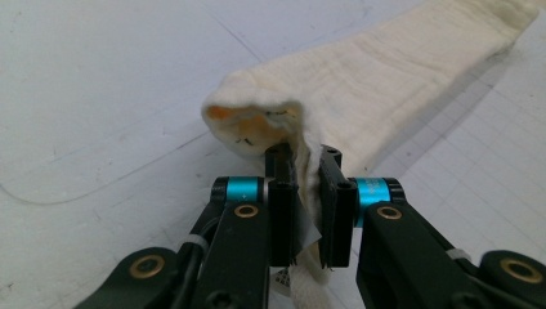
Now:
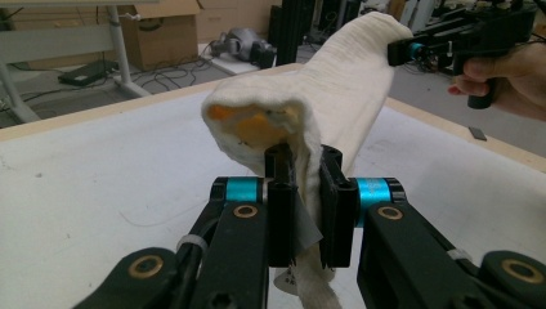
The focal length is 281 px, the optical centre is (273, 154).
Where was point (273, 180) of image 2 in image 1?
on the gripper
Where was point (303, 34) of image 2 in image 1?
out of view
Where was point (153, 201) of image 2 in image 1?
[72, 140]
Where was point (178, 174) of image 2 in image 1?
[131, 80]
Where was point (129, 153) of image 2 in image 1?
[34, 27]
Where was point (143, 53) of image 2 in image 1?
out of view
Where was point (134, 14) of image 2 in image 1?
out of view
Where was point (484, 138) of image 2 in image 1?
out of view
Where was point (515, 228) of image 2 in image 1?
out of view
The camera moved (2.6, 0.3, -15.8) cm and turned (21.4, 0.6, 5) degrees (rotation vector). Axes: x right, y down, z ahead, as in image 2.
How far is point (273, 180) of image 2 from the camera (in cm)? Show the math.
Match in image 1: it moves with the camera, so can't triangulate
Depth by eye ≈ 8.3 cm
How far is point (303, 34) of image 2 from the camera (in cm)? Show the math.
Match in image 1: out of view, so can't triangulate
Depth by eye ≈ 364.3 cm
